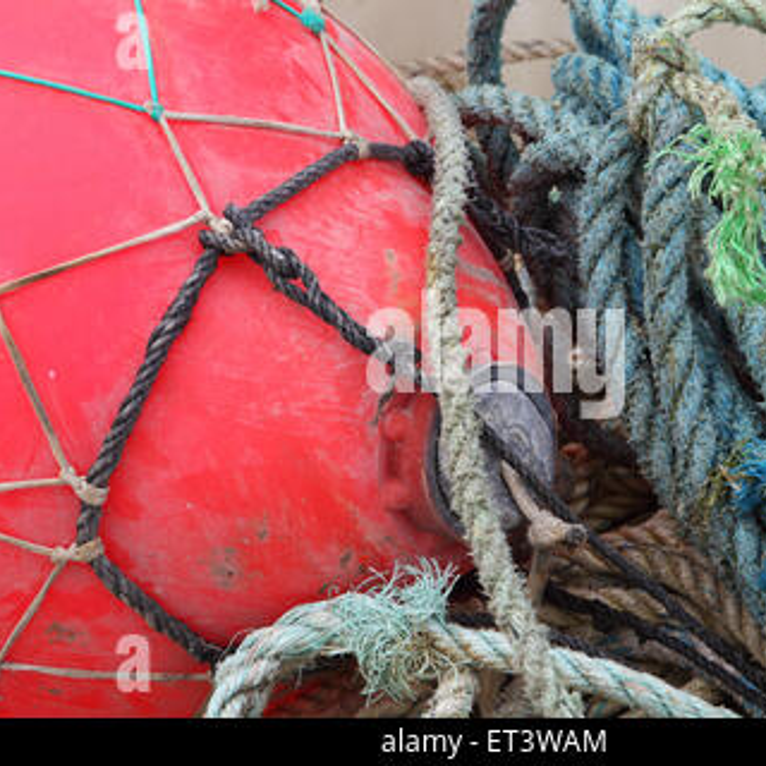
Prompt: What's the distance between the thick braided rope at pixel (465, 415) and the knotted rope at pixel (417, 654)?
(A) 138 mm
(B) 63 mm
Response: (A)

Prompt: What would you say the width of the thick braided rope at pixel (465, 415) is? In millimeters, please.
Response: 19 mm

